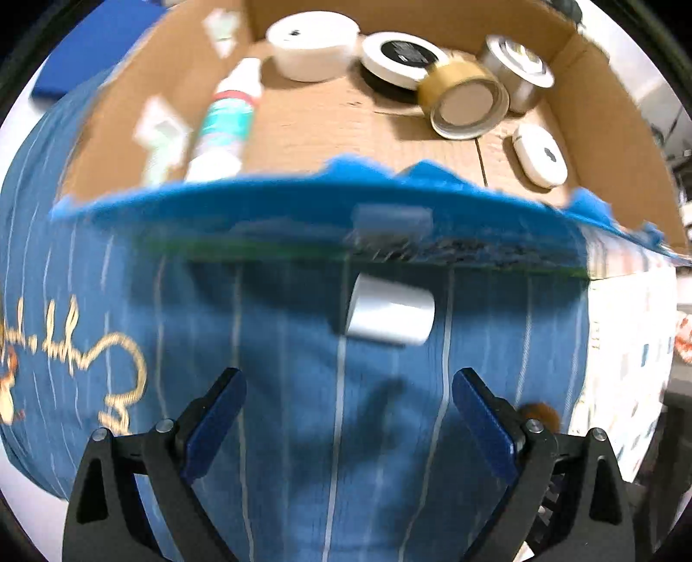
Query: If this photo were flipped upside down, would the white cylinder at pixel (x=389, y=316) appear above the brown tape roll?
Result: yes
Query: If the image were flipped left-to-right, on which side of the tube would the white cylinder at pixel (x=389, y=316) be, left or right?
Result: left
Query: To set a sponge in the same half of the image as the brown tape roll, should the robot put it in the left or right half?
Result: right
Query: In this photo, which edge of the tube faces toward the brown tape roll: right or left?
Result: right
